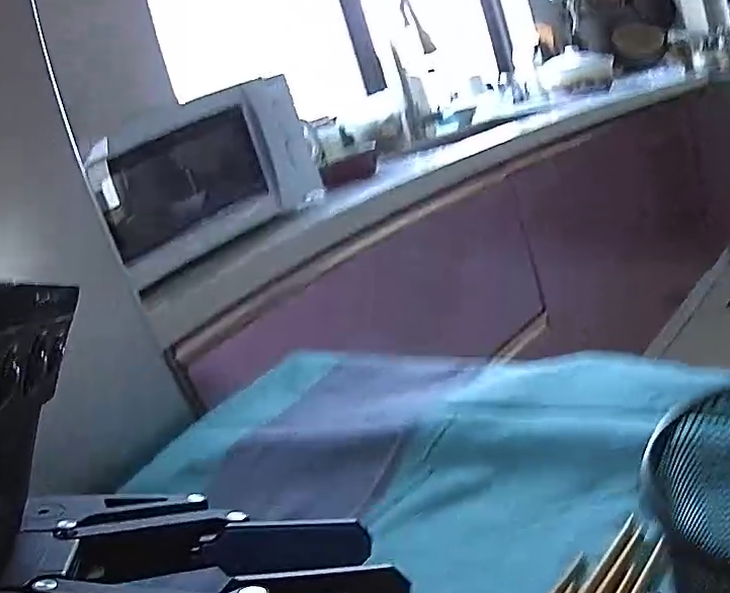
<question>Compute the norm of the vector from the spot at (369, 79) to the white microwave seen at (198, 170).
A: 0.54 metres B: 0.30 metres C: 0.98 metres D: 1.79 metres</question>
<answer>C</answer>
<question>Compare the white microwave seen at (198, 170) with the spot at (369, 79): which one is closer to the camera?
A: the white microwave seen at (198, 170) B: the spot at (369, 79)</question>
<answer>A</answer>
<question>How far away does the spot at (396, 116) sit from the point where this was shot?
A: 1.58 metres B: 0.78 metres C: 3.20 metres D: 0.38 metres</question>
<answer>A</answer>
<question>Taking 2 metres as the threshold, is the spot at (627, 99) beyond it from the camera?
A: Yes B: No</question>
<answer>B</answer>
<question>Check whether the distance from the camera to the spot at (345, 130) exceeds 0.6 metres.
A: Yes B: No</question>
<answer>A</answer>
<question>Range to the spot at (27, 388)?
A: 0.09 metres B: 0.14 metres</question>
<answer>B</answer>
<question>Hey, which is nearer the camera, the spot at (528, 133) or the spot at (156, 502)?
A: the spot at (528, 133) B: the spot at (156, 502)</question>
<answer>B</answer>
